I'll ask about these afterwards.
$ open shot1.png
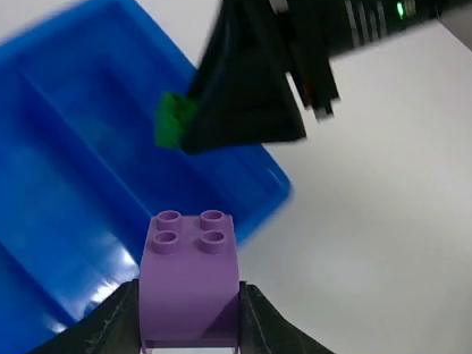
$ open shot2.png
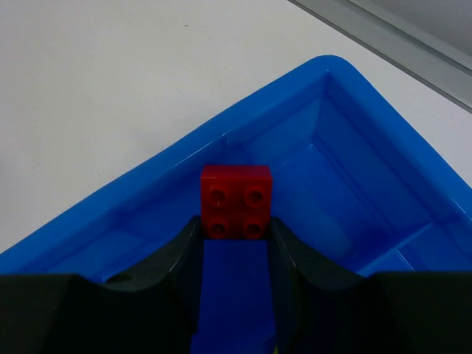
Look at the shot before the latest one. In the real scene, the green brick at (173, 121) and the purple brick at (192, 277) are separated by 6 inches, point to point.
